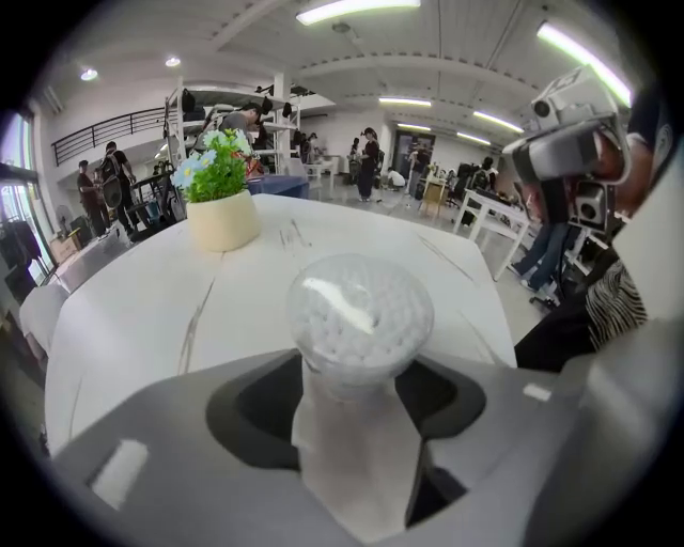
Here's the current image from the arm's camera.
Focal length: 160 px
**Question:** Where along the depth axis is the surface at (441, 223), counting from the camera?
[A] 2.77m
[B] 1.38m
**Answer:** [A] 2.77m

**Question:** Estimate the camera's range to the surface at (414, 196).
[A] 4.35m
[B] 20.52m
[C] 9.45m
**Answer:** [A] 4.35m

**Question:** is the surface at (250, 330) further away than 0.2m from cam
[A] No
[B] Yes
**Answer:** [A] No

